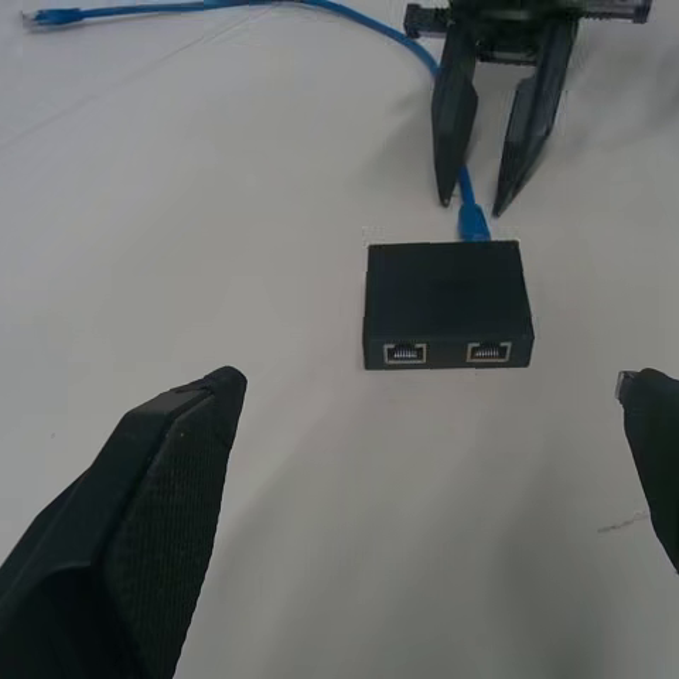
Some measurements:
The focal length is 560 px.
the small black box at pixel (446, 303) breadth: 5.2cm
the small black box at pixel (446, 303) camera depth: 17.8cm
